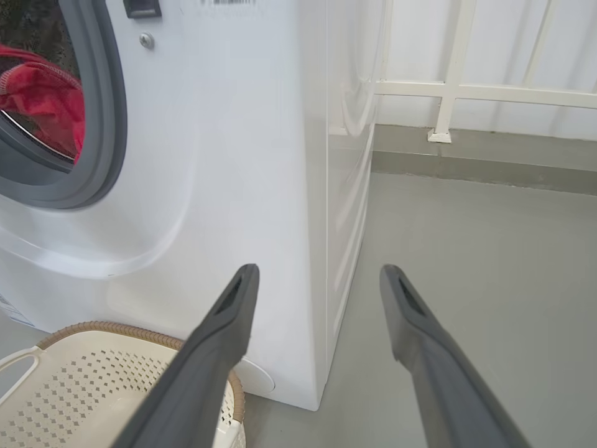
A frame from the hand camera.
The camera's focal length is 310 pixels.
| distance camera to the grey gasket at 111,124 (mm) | 211 |
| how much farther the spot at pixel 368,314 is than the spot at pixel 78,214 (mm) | 215 |
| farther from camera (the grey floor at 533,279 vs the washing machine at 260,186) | grey floor |
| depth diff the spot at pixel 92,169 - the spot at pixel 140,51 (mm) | 69 |
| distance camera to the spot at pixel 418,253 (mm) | 621 |
